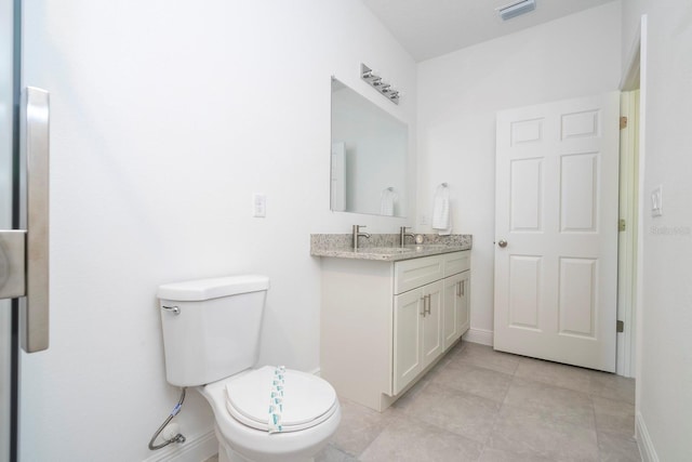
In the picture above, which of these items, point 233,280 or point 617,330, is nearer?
point 233,280

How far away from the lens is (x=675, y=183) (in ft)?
3.36

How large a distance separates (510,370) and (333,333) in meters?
1.30

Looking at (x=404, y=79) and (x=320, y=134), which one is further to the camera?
(x=404, y=79)

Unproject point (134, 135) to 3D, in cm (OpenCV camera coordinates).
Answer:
(-74, -33, 111)

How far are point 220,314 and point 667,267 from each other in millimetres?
1589

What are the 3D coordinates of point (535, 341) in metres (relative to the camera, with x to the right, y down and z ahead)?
(1.41, 0.82, 2.36)

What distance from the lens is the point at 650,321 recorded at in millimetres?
1282

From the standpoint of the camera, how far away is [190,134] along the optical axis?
1.27m

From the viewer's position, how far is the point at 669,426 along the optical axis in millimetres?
1039

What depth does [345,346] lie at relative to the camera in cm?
179

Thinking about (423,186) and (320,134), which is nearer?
(320,134)

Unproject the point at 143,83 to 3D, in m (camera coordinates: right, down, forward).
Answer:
(-0.72, -0.52, 1.13)

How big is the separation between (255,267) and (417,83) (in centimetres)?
244

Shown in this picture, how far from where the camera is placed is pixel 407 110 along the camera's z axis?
2840mm

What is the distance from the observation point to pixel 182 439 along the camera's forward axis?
47.4 inches

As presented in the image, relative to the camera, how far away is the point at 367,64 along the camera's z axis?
2.29m

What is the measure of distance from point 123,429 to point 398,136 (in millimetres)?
2522

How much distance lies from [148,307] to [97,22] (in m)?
0.96

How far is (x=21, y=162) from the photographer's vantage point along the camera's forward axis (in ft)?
1.29

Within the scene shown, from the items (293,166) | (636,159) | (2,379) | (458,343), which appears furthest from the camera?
(458,343)

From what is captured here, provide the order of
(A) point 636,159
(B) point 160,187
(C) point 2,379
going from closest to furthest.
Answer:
(C) point 2,379, (B) point 160,187, (A) point 636,159

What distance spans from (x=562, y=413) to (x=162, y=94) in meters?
2.38
